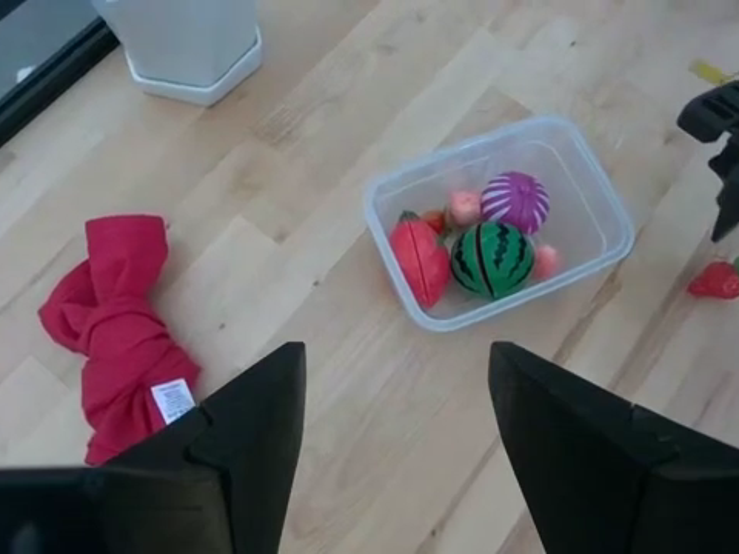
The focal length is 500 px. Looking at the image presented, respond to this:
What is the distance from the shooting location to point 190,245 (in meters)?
0.420

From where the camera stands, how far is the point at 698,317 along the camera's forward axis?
0.426 m

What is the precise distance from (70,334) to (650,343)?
461 millimetres

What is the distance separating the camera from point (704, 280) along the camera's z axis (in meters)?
0.419

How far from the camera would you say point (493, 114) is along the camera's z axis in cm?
46.9

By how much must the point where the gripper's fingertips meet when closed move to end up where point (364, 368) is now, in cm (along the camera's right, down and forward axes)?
(-1.2, 5.3, 29.0)

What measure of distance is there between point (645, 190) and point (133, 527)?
506 mm

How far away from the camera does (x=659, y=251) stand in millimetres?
441

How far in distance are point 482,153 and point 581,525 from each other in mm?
337

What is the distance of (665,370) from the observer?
41.2 cm

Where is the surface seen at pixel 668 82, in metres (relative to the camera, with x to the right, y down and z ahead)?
(0.291, -0.190, 0.490)

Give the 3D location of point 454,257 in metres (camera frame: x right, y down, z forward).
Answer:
(0.065, -0.015, 0.386)

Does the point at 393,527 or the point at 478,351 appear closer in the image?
the point at 393,527

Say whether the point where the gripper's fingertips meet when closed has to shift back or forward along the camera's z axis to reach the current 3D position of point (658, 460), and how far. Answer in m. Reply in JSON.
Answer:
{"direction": "back", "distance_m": 0.051}

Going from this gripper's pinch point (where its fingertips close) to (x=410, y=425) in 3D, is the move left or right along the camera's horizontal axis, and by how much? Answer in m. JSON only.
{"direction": "right", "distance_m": 0.024}

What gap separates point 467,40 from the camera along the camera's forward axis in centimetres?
49.1

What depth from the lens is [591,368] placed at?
409mm

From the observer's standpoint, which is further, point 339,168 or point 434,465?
point 339,168

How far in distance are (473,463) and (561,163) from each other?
0.797 ft

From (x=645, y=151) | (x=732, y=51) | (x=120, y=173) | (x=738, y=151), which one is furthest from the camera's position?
(x=732, y=51)

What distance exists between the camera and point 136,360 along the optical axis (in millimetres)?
343

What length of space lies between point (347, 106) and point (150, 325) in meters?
0.261

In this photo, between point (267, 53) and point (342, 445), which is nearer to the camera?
point (342, 445)

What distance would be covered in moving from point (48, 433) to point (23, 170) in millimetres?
230

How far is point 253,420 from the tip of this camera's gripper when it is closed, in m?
0.046

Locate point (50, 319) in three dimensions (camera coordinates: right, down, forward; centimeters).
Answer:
(-24.4, 3.2, 37.1)

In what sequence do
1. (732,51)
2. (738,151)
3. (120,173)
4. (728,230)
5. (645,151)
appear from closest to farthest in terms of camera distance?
(738,151), (728,230), (120,173), (645,151), (732,51)
